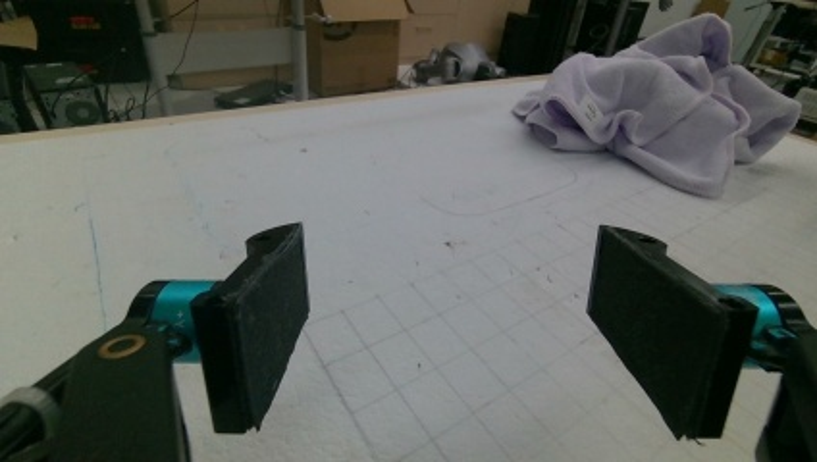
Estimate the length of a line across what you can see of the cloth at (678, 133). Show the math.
Physical size: about 14.3 cm
Edge pixels: (611, 57), (723, 184)
Size in the image = sqrt((723 - 611)^2 + (184 - 57)^2) = 169 px
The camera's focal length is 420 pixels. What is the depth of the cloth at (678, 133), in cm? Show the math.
Depth = focal length * physical size / size in the image = 420 * 14.3 / 169 = 35.5 cm
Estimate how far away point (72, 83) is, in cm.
126.3
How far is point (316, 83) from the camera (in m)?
2.376
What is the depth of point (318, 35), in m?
2.192
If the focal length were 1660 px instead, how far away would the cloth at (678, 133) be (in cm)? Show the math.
Depth = focal length * physical size / size in the image = 1660 * 14.3 / 169 = 140.5 cm
